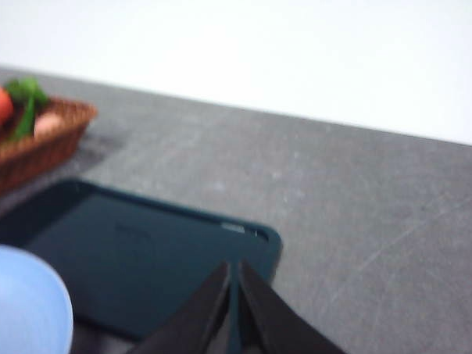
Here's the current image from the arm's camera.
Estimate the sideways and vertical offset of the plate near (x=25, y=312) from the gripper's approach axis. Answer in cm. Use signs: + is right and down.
-15.4, 11.0
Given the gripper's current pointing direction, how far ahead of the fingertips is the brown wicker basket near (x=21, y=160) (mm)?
261
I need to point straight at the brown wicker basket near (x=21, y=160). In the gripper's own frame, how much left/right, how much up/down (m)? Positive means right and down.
-0.226, 0.039
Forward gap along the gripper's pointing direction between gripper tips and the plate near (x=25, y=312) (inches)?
4.2
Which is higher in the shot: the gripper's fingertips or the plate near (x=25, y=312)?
the gripper's fingertips
